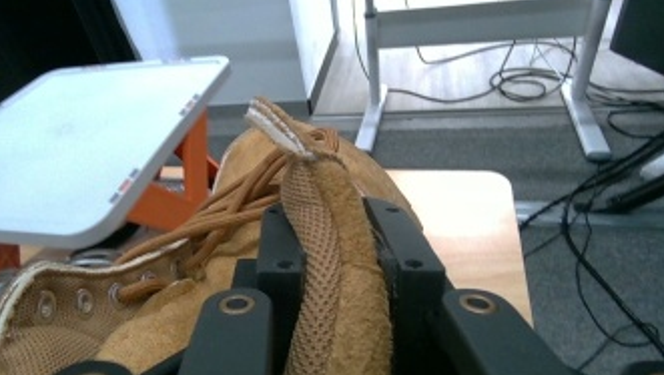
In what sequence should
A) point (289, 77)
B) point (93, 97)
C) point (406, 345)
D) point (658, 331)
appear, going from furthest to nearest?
point (289, 77) > point (658, 331) > point (93, 97) > point (406, 345)

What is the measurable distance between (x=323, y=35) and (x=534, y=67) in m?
0.942

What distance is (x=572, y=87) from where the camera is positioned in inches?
65.66

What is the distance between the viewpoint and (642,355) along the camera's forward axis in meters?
0.998

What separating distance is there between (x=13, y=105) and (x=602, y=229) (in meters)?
1.385

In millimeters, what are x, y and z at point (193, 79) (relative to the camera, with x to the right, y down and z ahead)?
(-133, -104, 411)

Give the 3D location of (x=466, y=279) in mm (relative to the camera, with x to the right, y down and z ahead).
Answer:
(122, 85, 407)

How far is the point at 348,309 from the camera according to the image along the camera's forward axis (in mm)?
77

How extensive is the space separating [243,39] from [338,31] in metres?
0.808

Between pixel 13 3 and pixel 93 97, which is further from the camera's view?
pixel 13 3

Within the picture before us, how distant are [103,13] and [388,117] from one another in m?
1.147

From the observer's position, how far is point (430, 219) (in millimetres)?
472

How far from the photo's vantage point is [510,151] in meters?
1.557

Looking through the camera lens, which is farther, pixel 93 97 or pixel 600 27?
pixel 600 27

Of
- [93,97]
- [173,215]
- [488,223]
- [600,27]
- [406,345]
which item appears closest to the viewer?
[406,345]

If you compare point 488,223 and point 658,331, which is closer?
point 488,223

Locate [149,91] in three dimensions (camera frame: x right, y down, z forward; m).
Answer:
(-0.174, -0.092, 0.405)

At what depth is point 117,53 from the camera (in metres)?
1.618

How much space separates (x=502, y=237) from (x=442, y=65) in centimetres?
178.8

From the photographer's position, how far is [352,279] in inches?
3.22

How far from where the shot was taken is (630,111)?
1.651 m

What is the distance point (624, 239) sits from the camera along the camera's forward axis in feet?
4.055

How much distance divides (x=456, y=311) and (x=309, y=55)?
6.245 feet
